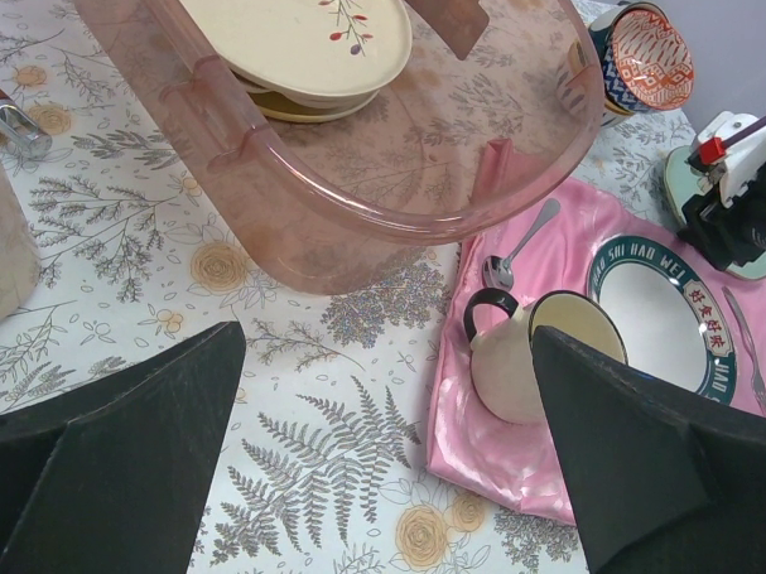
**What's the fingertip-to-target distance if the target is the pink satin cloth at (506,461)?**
Around 26.8 cm

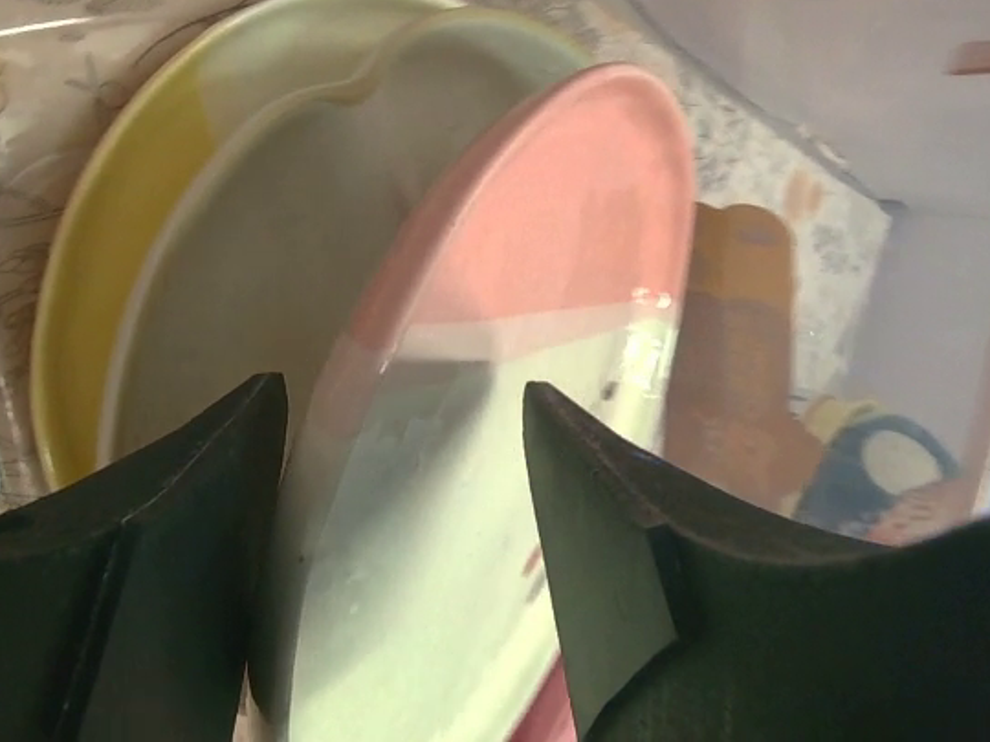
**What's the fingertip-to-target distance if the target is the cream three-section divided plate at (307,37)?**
Around 10.5 cm

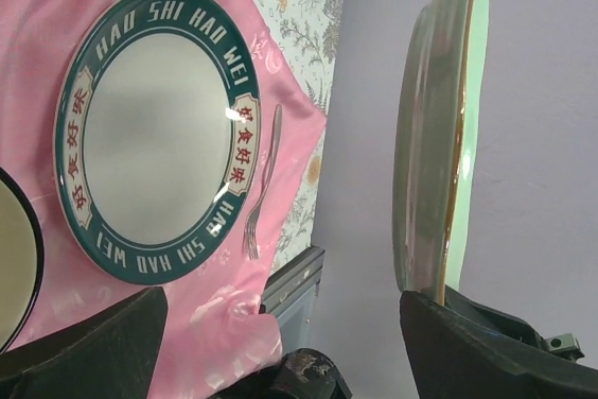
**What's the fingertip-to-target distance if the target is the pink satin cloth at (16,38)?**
Around 17.2 cm

